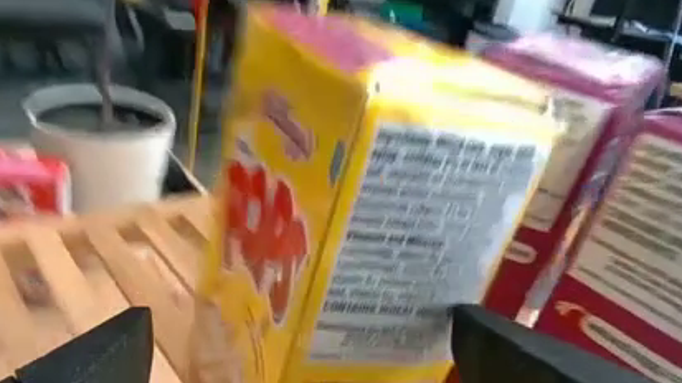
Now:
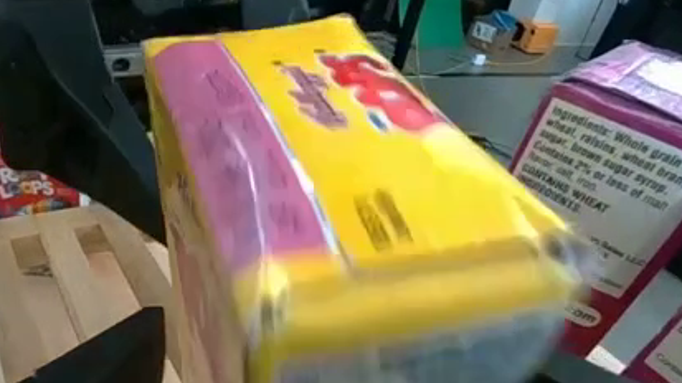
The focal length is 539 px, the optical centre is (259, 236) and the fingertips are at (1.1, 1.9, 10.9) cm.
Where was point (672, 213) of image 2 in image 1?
[580, 149]
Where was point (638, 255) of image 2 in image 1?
[559, 190]
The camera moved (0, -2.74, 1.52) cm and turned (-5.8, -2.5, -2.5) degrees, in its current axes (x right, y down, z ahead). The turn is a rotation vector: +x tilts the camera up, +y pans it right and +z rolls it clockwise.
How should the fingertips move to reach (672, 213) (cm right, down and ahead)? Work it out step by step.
Match in image 1: (580, 149)
Lens distortion: small
Corrected for the turn = (580, 149) rotated by (5.8, 2.5, 2.5) degrees = (625, 104)
Parallax in y = 104 - 213 = -109 px
Pixels from centre = 104 - 236 = -132 px
Depth = (focal length * move down - pixels from centre * move ahead) / parallax = (539 * (-2.74) - (-132) * 1.52) / (-109) = (-1476.86 - (-200.64)) / (-109) = -1276.22 / (-109) = 11.7 cm
Right of the camera = (x - centre x) * depth / focal length = (672 - 259) * 11.7 / 539 = 9.0 cm
Down from the camera = (y - centre y) * depth / focal length = (213 - 236) * 11.7 / 539 = -0.5 cm
From the fingertips = (right, down, depth) - fingertips = (9.0, -0.5, 11.7) - (1.1, 1.9, 10.9) = (7.9, -2.4, 0.8) cm
Between the fingers? no
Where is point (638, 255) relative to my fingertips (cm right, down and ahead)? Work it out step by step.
Match in image 1: (559, 190)
Lens distortion: small
Corrected for the turn = (559, 190) rotated by (5.8, 2.5, 2.5) degrees = (598, 147)
Parallax in y = 147 - 255 = -108 px
Pixels from centre = 147 - 236 = -89 px
Depth = (focal length * move down - pixels from centre * move ahead) / parallax = (539 * (-2.74) - (-89) * 1.52) / (-108) = (-1476.86 - (-135.28)) / (-108) = -1341.58 / (-108) = 12.4 cm
Right of the camera = (x - centre x) * depth / focal length = (638 - 259) * 12.4 / 539 = 8.7 cm
Down from the camera = (y - centre y) * depth / focal length = (255 - 236) * 12.4 / 539 = 0.4 cm
From the fingertips = (right, down, depth) - fingertips = (8.7, 0.4, 12.4) - (1.1, 1.9, 10.9) = (7.6, -1.5, 1.5) cm
Between the fingers? no
